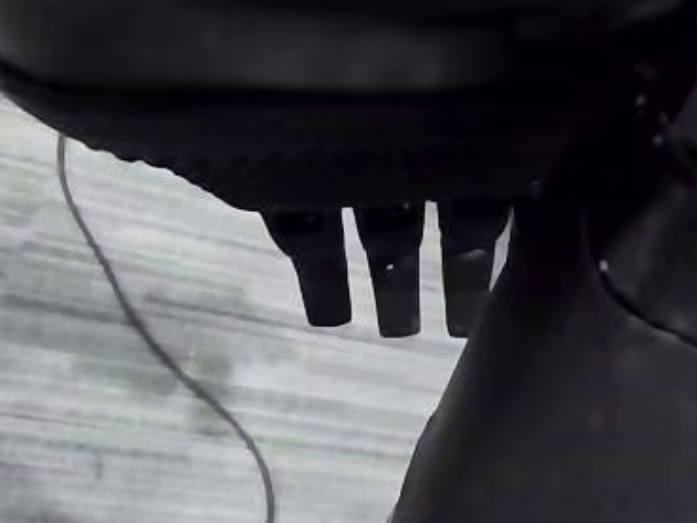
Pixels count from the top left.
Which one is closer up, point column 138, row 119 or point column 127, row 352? point column 138, row 119
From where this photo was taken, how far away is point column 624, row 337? 52 millimeters
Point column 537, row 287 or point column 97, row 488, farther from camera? point column 97, row 488
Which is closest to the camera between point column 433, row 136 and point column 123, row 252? point column 433, row 136
